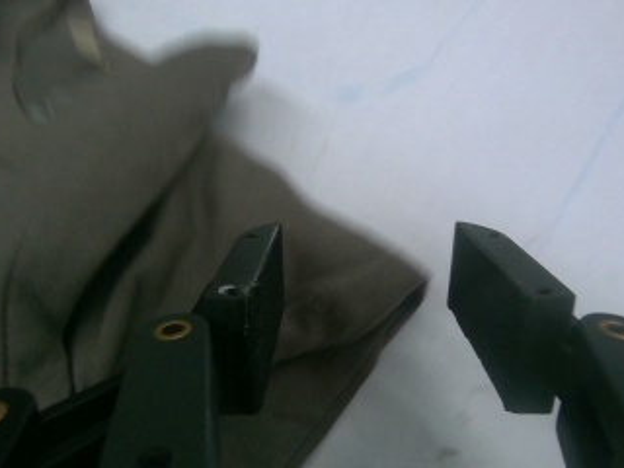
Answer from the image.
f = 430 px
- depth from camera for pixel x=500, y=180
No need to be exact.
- In this image, the depth of pixel x=500, y=180 is roughly 0.14 m.
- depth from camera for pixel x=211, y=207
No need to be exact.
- In this image, the depth of pixel x=211, y=207 is roughly 0.14 m.
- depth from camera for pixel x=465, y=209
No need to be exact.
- In this image, the depth of pixel x=465, y=209 is roughly 0.14 m.
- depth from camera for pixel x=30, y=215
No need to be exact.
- In this image, the depth of pixel x=30, y=215 is roughly 0.13 m.
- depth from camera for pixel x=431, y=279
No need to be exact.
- In this image, the depth of pixel x=431, y=279 is roughly 0.12 m.
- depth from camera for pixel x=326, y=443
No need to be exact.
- In this image, the depth of pixel x=326, y=443 is roughly 0.10 m.
